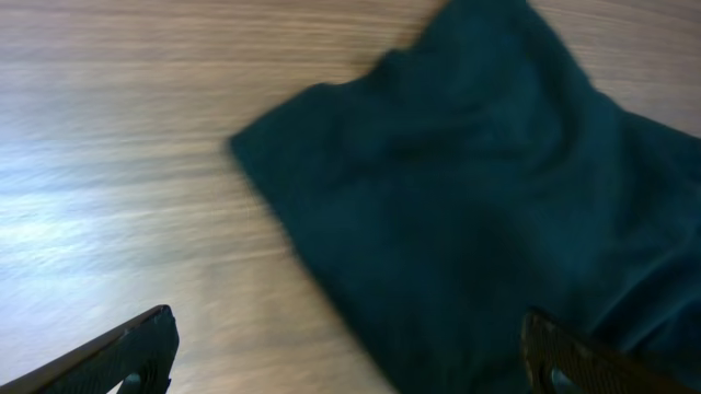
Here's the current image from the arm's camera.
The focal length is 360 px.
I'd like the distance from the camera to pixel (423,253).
22.6 cm.
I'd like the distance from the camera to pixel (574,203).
26.1 cm.
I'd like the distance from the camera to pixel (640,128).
28.1 cm.
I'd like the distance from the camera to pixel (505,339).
23.4 cm.
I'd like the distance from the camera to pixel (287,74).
21.2 cm.
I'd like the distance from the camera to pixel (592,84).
27.4 cm.
